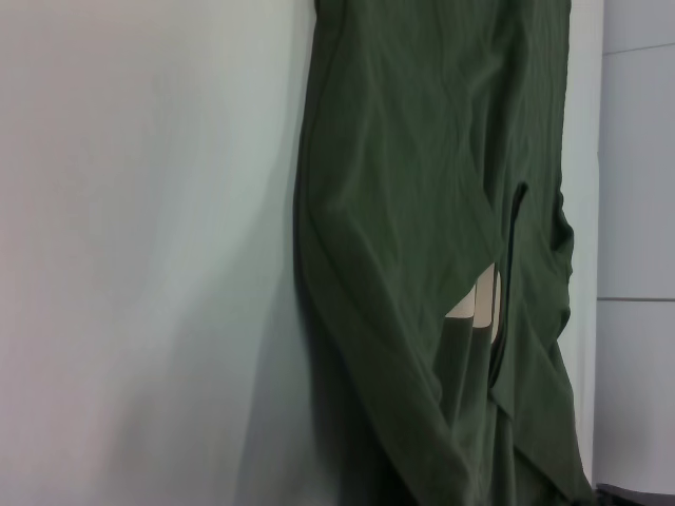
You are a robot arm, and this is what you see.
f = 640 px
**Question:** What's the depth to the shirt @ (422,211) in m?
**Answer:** The depth is 0.295 meters.

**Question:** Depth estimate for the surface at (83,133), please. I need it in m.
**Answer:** I'd say 0.136 meters.

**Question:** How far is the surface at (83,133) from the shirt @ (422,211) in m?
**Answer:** approx 0.185 meters

